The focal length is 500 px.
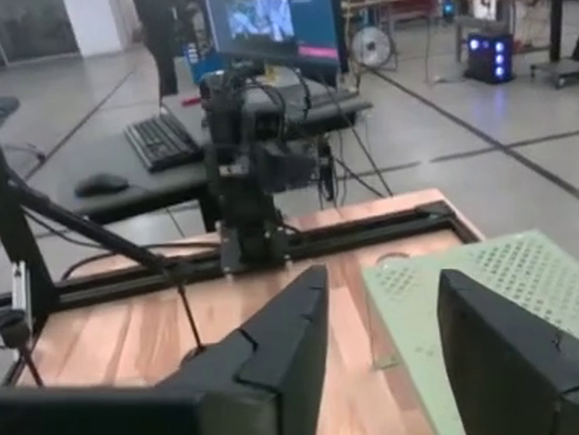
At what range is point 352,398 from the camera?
604 mm

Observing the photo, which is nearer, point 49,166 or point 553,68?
point 49,166

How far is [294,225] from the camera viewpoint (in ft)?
3.302

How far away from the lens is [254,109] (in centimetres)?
66.7

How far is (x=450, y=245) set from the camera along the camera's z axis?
0.861m

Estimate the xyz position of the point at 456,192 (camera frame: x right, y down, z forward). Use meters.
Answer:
(0.995, -0.145, 2.875)

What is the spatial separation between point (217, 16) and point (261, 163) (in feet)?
3.189

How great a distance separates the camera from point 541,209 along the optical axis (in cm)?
255.5

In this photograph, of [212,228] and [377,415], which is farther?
[212,228]

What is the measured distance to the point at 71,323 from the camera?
2.752 feet

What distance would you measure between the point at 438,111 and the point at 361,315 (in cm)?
384.4

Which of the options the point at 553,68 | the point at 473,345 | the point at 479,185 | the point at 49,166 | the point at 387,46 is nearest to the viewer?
the point at 473,345

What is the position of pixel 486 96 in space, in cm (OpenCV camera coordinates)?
(181.0, -111.4, 440.2)

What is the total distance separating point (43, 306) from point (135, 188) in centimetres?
34.9

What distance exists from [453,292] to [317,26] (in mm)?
1029

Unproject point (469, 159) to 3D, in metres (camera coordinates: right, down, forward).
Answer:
(1.221, -0.395, 3.272)

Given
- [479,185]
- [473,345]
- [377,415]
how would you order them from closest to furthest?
[473,345]
[377,415]
[479,185]

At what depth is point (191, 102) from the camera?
1456 millimetres

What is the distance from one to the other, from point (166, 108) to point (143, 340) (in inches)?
35.82

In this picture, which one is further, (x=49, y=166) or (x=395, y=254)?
(x=49, y=166)

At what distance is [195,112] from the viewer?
1.376 metres

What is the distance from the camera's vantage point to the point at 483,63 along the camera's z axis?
15.387 ft

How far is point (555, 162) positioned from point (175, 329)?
296.8 cm
